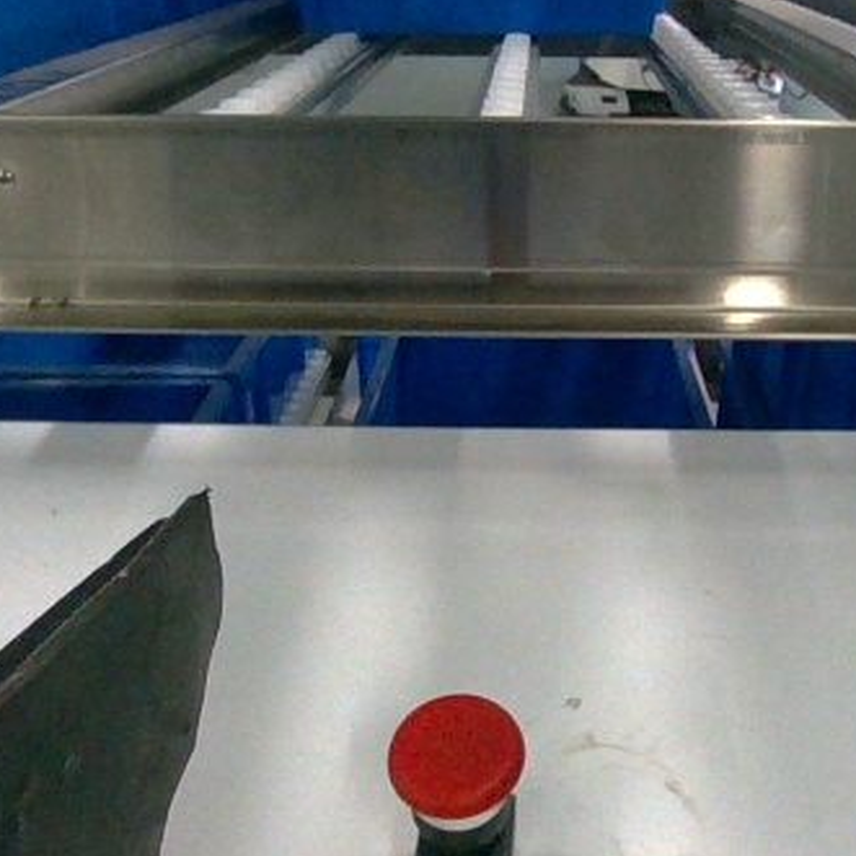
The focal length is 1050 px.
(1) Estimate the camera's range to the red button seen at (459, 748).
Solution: ~28.7 cm
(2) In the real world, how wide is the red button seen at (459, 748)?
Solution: ~3.7 cm
